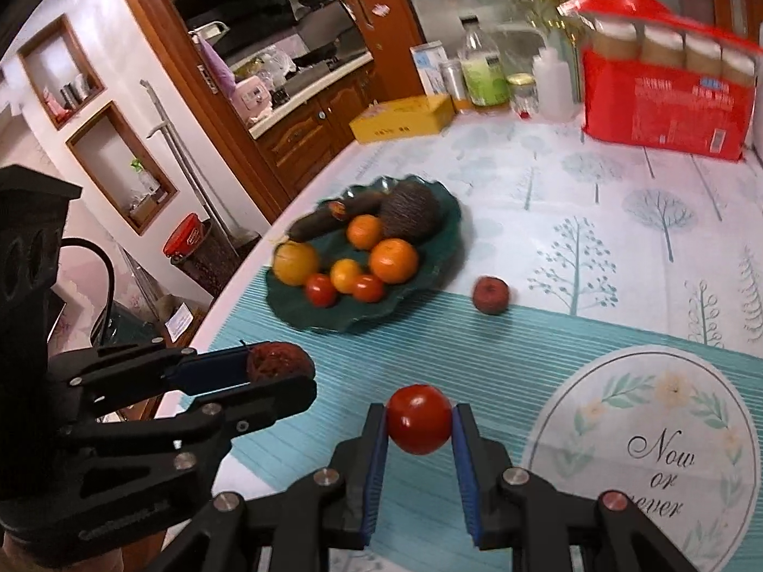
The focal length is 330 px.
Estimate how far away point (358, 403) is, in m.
0.270
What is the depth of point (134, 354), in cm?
12.1
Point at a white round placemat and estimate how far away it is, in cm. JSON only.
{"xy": [651, 458], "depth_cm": 17.6}
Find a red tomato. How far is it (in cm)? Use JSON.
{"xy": [419, 419], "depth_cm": 11.7}
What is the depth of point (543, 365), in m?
0.242
